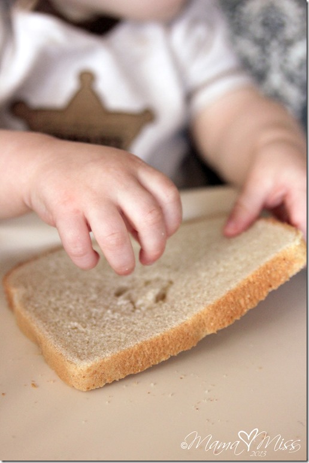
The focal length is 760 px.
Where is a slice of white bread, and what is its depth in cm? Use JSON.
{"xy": [147, 297], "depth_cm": 29.5}
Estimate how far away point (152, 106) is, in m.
0.433
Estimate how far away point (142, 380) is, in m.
0.268
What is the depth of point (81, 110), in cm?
40.7
